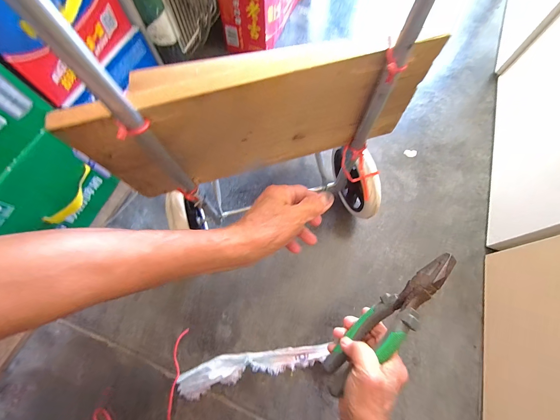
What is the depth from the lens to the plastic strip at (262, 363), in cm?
39.1
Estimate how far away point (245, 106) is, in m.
0.242
